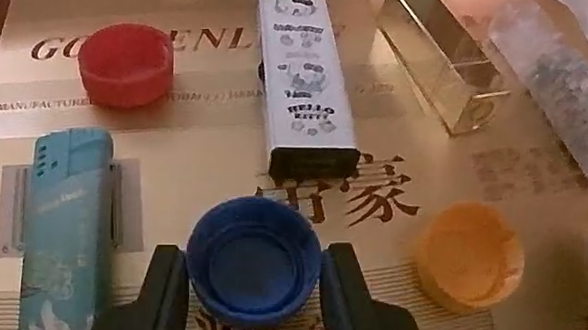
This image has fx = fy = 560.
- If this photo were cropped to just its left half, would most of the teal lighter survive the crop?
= yes
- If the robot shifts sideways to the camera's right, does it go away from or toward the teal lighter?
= away from
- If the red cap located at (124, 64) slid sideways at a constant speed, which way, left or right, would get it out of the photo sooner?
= left
